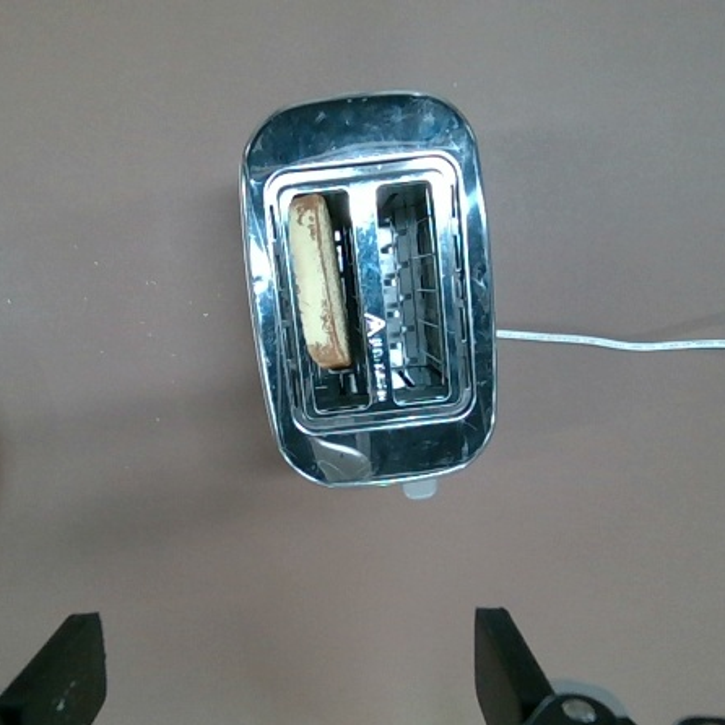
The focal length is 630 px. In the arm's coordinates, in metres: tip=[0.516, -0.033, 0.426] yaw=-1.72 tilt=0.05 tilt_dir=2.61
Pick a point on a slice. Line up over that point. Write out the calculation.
Slice: at (319, 282)
Where the gripper would land: (318, 421)
Error right in the picture ≈ 0.001 m
Error up in the picture ≈ 0.091 m
Picture right, in the arm's axes = (cos(yaw), sin(yaw)) = (cos(-1.72), sin(-1.72)) = (-0.149, -0.989)
Picture up, in the arm's axes = (-sin(yaw), cos(yaw)) = (0.989, -0.149)
Move = error right * picture right + error up * picture up = 0.001 * (-0.149, -0.989) + 0.091 * (0.989, -0.149) = (0.090, -0.015) m
New position = tip + move = (0.516, -0.033) + (0.090, -0.015) = (0.606, -0.048) m
Distance to move = sqrt(0.090^2 + (-0.015)^2) = 0.091 m
Already lined up (within 0.02 m)? 0.091 >= 0.02, so no
